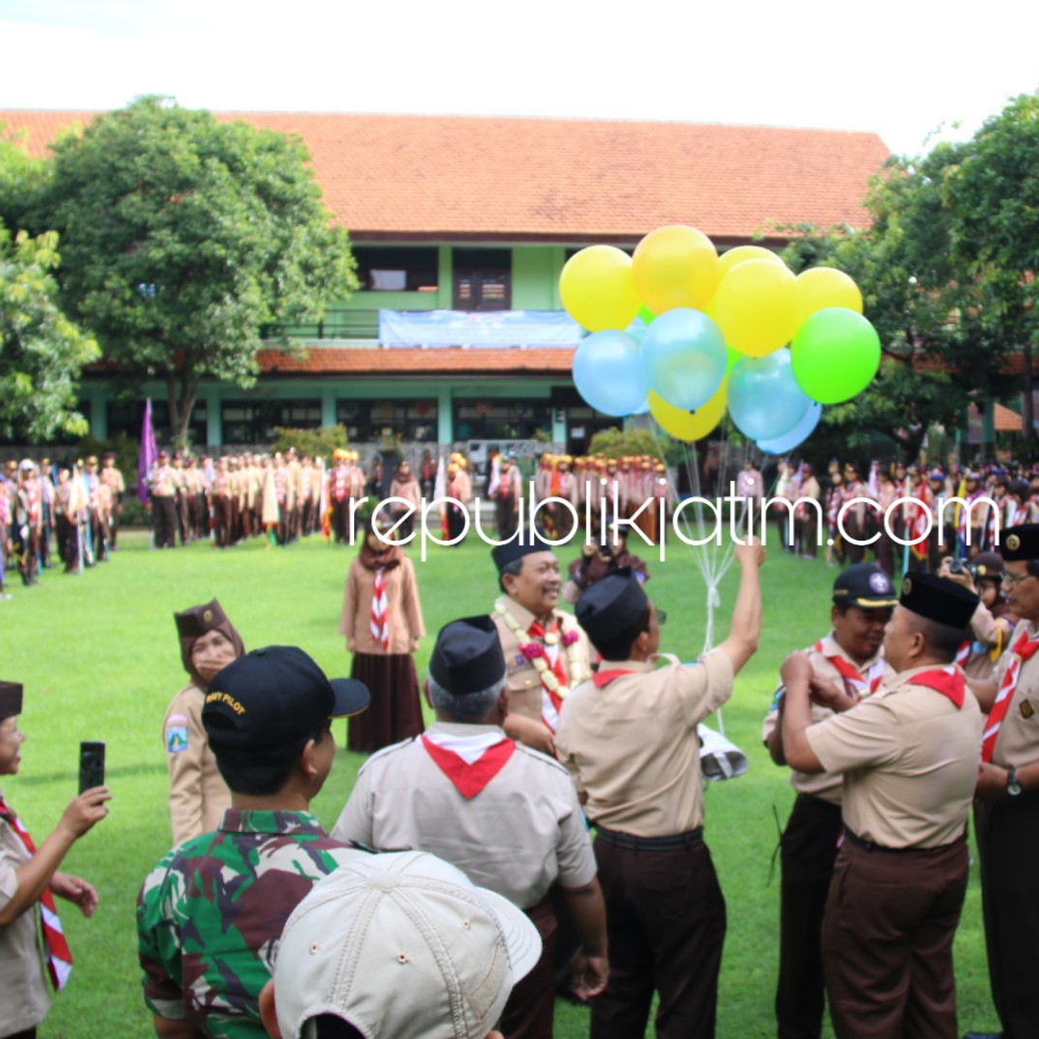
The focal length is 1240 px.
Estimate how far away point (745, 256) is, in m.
7.23
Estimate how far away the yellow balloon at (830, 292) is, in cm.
694.1
